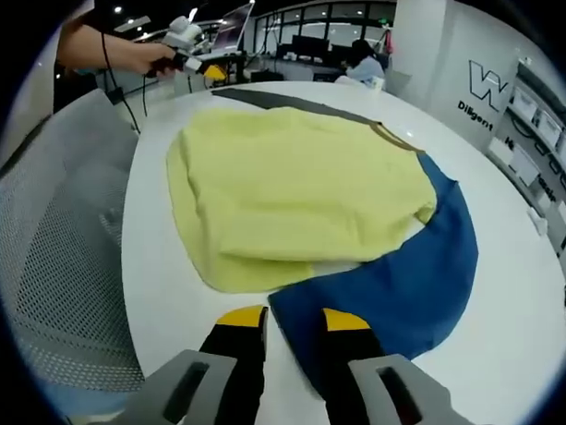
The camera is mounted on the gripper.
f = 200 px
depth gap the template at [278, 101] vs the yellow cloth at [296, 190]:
23 cm
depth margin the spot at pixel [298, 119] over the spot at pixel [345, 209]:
15 cm
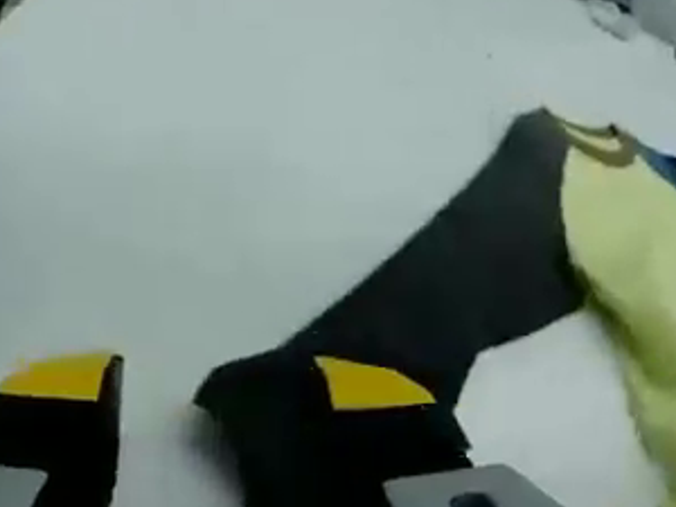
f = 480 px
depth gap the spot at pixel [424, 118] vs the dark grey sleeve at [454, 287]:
12 cm
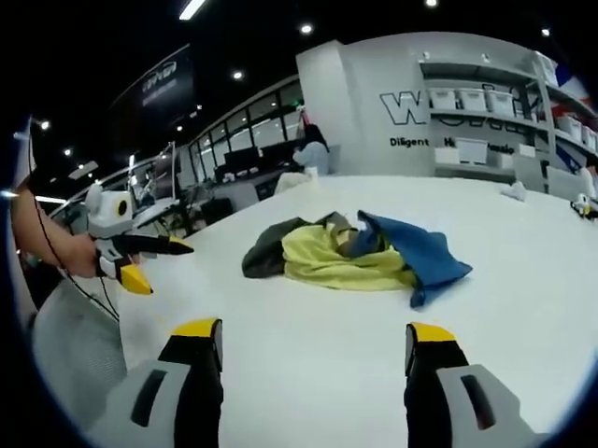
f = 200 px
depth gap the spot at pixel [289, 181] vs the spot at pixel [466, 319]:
201 cm
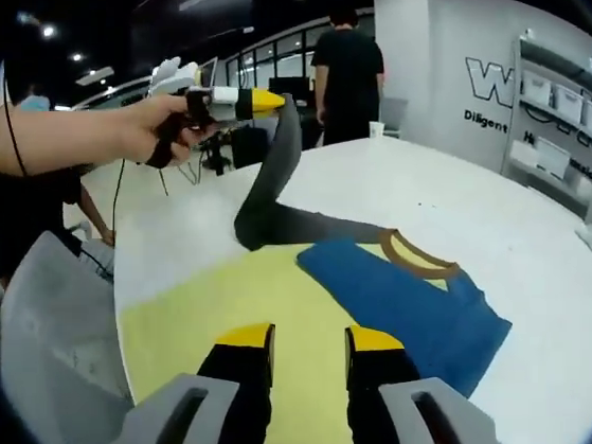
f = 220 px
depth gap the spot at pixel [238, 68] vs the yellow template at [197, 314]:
490 cm
